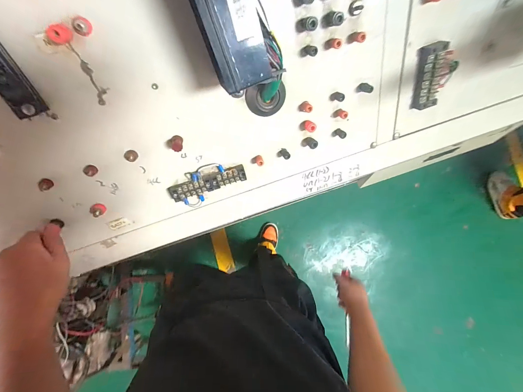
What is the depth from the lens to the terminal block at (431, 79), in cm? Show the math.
Opposite edges: (440, 40), (431, 106)
Real span across the view ≈ 10.3 cm
Span in the image = √((440 - 431)² + (106 - 40)²) = 67 px
Focal length ≈ 240 px
Distance = focal length · real span / span in the image = 240 · 10.3 / 67 = 36.9 cm
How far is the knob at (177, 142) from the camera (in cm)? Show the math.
Opposite edges: (177, 135), (177, 152)
Real span across the view ≈ 2.4 cm
Span in the image = 152 - 135 = 17 px
Distance = focal length · real span / span in the image = 240 · 2.4 / 17 = 33.9 cm
